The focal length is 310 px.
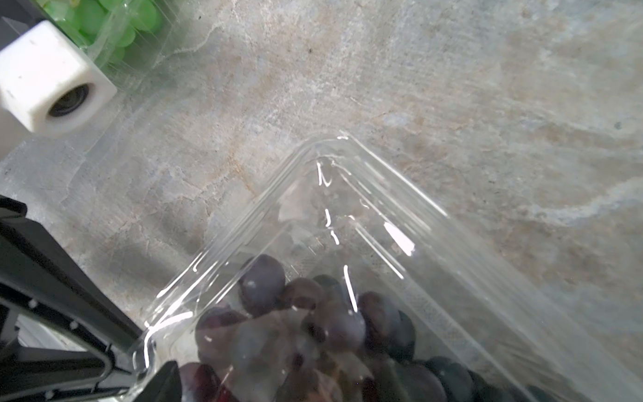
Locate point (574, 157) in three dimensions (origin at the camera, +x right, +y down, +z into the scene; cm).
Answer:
(12.5, -2.0, 17.1)

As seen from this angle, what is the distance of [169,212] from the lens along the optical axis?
201 mm

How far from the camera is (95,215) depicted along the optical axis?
0.696 ft

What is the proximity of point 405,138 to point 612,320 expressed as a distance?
122 millimetres

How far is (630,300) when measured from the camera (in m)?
0.158

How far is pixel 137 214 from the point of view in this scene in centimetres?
20.5

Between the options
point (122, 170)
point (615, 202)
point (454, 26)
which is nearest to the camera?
point (615, 202)

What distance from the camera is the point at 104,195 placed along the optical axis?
214 millimetres

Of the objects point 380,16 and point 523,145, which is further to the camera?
point 380,16

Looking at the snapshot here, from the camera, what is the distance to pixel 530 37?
0.605 ft

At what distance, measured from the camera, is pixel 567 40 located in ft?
0.595

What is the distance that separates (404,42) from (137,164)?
0.636 ft

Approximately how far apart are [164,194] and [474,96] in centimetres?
19.9

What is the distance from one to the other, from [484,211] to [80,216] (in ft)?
0.872

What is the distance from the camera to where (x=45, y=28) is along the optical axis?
0.362 ft

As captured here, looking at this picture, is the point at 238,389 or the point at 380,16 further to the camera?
the point at 380,16

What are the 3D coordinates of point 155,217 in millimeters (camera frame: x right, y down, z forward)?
(-114, 10, 203)

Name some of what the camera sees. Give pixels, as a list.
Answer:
- front-edge punnet (368, 192)
